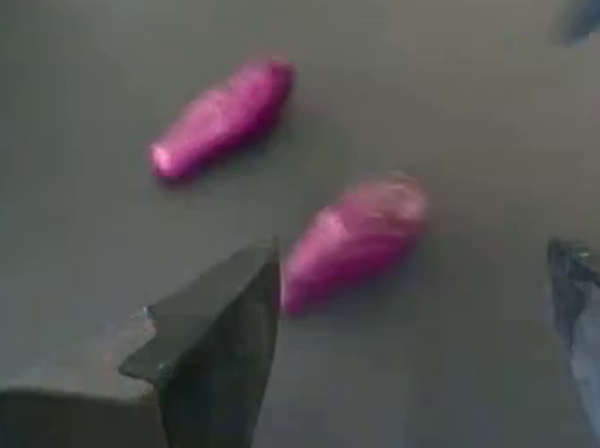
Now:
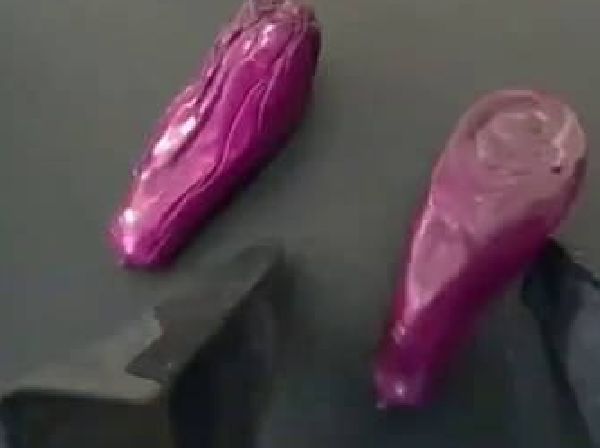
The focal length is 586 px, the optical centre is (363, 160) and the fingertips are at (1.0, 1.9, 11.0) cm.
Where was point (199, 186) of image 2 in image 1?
[210, 142]
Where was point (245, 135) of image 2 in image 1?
[243, 121]
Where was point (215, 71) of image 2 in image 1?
[233, 82]
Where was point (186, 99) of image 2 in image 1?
[212, 92]
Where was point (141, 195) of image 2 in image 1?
[176, 139]
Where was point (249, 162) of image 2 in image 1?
[237, 137]
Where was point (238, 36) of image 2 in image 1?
[249, 70]
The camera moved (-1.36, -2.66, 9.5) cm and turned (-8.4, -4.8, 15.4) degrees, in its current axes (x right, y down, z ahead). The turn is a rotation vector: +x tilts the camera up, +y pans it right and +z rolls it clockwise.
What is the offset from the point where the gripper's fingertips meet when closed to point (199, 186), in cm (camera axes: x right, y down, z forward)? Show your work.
Match in image 1: (210, 142)
Lens distortion: small
Corrected for the turn = (210, 142) rotated by (8.4, 4.8, -15.4) degrees = (249, 92)
Parallax in y = 92 − 186 = -94 px
Pixels from centre = 92 − 160 = -68 px
Depth = (focal length × move down − pixels from centre × move ahead) / parallax = (586 × (-2.66) − (-68) × 9.5) / (-94) = (-1558.76 − (-646)) / (-94) = -912.76 / (-94) = 9.7 cm
Right of the camera = (x − centre x) × depth / focal length = (199 − 363) × 9.7 / 586 = -2.7 cm
Down from the camera = (y − centre y) × depth / focal length = (186 − 160) × 9.7 / 586 = 0.4 cm
Offset = (right, down, depth) − fingertips = (-2.7, 0.4, 9.7) − (1.0, 1.9, 11.0) = (-3.7, -1.5, -1.3) cm
Between the fingers? no
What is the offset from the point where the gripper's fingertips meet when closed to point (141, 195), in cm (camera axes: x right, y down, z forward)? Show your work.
Match in image 1: (176, 139)
Lens distortion: small
Corrected for the turn = (176, 139) rotated by (8.4, 4.8, -15.4) degrees = (216, 98)
Parallax in y = 98 − 195 = -97 px
Pixels from centre = 98 − 160 = -62 px
Depth = (focal length × move down − pixels from centre × move ahead) / parallax = (586 × (-2.66) − (-62) × 9.5) / (-97) = (-1558.76 − (-589)) / (-97) = -969.76 / (-97) = 10.0 cm
Right of the camera = (x − centre x) × depth / focal length = (141 − 363) × 10.0 / 586 = -3.8 cm
Down from the camera = (y − centre y) × depth / focal length = (195 − 160) × 10.0 / 586 = 0.6 cm
Offset = (right, down, depth) − fingertips = (-3.8, 0.6, 10.0) − (1.0, 1.9, 11.0) = (-4.8, -1.3, -1.0) cm
Between the fingers? maybe
